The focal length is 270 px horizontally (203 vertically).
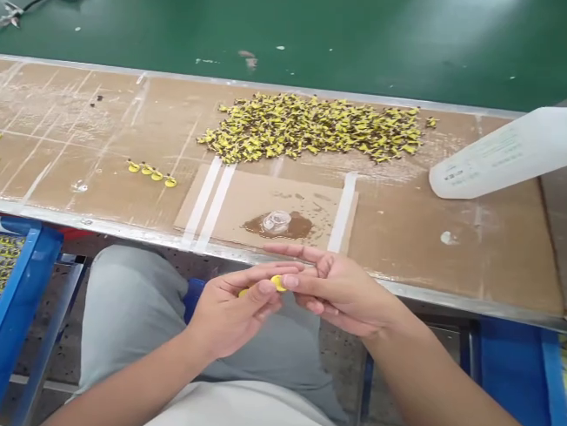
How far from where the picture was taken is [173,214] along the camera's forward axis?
38.2 cm

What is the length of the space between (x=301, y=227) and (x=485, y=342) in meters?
0.514

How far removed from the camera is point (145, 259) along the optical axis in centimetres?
39.6

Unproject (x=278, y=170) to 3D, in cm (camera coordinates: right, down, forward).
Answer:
(-1.0, -8.9, 45.6)

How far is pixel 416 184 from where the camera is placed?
0.493 metres

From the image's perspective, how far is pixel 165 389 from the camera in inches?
9.49

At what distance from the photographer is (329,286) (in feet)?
0.858

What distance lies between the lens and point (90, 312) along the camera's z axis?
13.80 inches

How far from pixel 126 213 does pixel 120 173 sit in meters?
0.093

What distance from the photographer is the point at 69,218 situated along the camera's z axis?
1.114 feet

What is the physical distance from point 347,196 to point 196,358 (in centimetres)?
34.5

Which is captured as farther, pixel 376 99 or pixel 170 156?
pixel 376 99

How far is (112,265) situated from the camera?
368 mm

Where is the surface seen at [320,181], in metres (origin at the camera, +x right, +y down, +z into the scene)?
(0.051, -0.063, 0.460)

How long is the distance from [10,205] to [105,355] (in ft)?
1.105

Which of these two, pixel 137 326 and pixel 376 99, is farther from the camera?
pixel 376 99

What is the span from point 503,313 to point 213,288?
1.225ft

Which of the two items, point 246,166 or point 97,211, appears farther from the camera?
point 246,166

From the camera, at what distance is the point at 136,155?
16.07 inches

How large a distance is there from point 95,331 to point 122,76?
60.2 centimetres

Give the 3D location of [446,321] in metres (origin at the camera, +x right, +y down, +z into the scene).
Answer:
(0.325, 0.305, 0.703)
